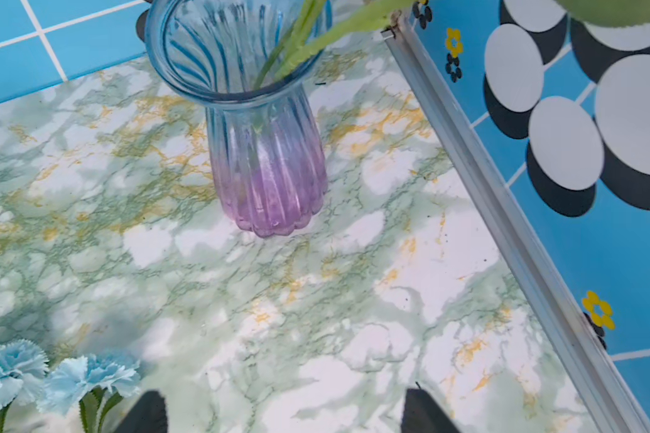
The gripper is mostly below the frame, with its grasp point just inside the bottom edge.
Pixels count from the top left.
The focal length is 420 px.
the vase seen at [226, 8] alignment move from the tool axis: Left by 3.0 centimetres and up by 5.8 centimetres.
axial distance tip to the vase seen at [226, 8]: 20.4 centimetres.
